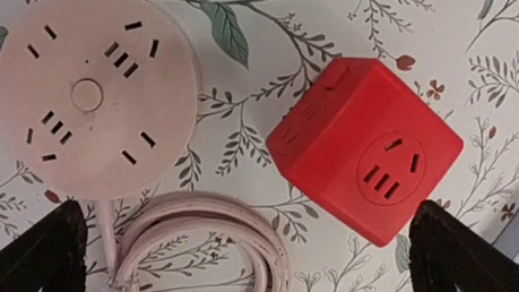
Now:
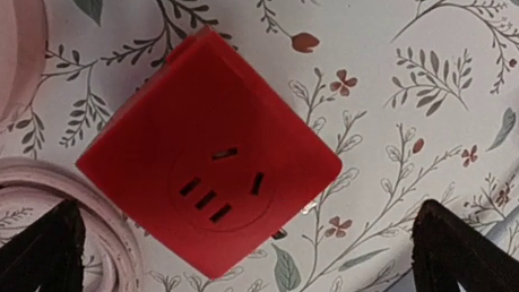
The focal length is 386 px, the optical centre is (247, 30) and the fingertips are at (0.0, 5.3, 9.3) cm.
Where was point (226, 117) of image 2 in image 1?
[392, 118]
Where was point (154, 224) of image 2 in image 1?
[346, 208]
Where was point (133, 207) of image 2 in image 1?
[333, 197]
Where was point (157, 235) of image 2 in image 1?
[345, 218]
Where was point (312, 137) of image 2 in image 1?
[443, 125]
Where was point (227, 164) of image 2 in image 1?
[396, 152]
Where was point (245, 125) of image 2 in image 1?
[405, 121]
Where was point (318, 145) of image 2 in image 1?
[449, 131]
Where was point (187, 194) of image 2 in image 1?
[368, 180]
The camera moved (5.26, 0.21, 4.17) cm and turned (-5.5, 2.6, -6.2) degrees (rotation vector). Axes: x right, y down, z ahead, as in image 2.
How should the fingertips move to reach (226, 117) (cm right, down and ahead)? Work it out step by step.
In image 1: (392, 118)
Lens distortion: too large to triangulate
Estimated depth ≈ 10.4 cm
Right of the camera = (x - centre x) × depth / focal length = (226 - 247) × 10.4 / 386 = -0.6 cm
Down from the camera = (y - centre y) × depth / focal length = (117 - 30) × 10.4 / 386 = 2.3 cm
From the fingertips = (right, down, depth) - fingertips = (-0.6, 2.3, 10.4) - (0.0, 5.3, 9.3) = (-0.6, -3.0, 1.1) cm
If I closed now, would that point be between the fingertips? no
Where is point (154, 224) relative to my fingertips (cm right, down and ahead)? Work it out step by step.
In image 1: (346, 208)
Lens distortion: too large to triangulate
Estimated depth ≈ 10.3 cm
Right of the camera ≈ -2.8 cm
Down from the camera ≈ 5.8 cm
From the fingertips = (right, down, depth) - fingertips = (-2.8, 5.8, 10.3) - (0.0, 5.3, 9.3) = (-2.8, 0.5, 1.0) cm
If I closed now, would that point be between the fingertips? maybe
